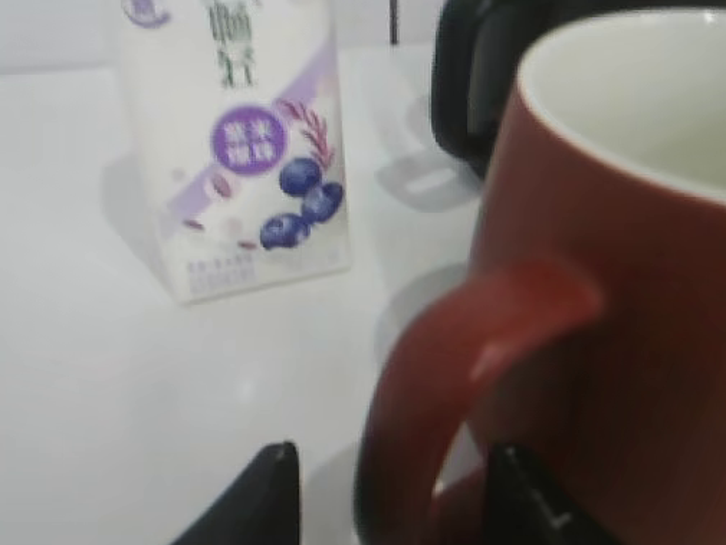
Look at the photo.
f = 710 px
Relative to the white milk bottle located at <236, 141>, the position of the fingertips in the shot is lower.
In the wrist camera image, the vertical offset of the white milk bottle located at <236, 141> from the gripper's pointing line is 5 cm up.
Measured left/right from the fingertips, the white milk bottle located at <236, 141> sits 4 cm to the left.
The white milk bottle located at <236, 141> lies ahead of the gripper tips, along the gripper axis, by 8 cm.
